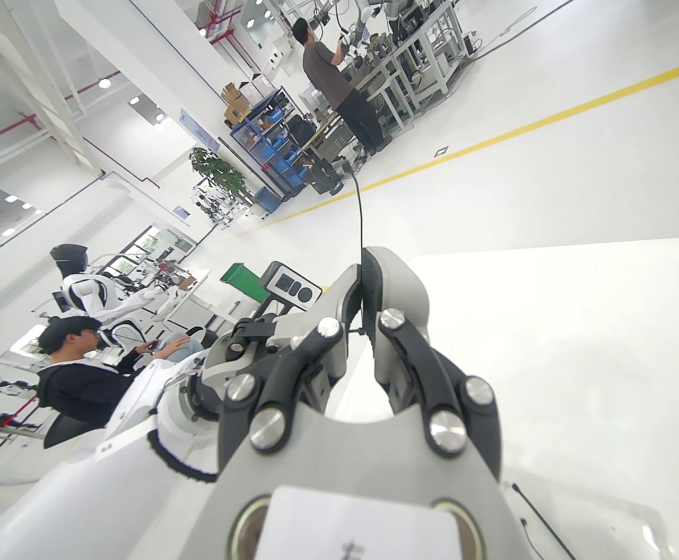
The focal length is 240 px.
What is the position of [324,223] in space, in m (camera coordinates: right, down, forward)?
(-0.461, -0.499, 3.082)

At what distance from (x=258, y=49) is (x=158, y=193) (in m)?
4.121

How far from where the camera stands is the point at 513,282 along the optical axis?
0.348 meters

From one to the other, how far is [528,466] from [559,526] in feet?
0.131

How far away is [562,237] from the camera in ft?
3.788

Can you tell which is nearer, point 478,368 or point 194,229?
point 478,368

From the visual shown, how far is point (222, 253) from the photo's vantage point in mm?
5084

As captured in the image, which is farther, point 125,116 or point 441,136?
point 125,116

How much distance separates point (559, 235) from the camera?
1166mm

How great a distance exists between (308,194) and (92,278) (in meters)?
3.140

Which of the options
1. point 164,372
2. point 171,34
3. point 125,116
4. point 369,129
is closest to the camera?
point 164,372

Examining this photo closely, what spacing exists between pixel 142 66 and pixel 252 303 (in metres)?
4.190

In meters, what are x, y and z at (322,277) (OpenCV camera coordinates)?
(-0.341, 0.144, 2.185)

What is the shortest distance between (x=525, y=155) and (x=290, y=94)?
4.607 meters

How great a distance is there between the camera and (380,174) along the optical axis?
3.012 metres

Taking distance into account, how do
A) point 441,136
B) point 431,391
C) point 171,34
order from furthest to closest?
point 171,34 → point 441,136 → point 431,391

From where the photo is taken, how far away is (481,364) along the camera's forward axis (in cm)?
30.3

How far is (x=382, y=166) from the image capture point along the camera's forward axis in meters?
3.119

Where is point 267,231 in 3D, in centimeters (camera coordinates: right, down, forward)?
(-174.1, -57.5, 445.4)

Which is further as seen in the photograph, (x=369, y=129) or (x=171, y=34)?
(x=171, y=34)

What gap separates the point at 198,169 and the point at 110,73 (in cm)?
255.7

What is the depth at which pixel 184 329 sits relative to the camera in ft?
8.802

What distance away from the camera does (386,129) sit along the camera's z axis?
143.61 inches
